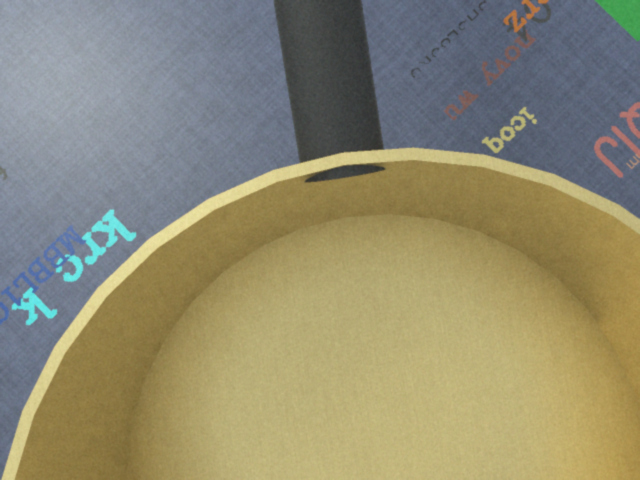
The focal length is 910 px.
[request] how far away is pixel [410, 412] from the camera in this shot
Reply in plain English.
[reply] Pixel [410, 412] sits about 0.327 metres away.
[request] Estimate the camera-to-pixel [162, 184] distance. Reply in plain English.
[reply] Close to 0.339 metres.
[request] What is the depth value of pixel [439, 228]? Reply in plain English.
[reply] The depth is 0.331 metres.
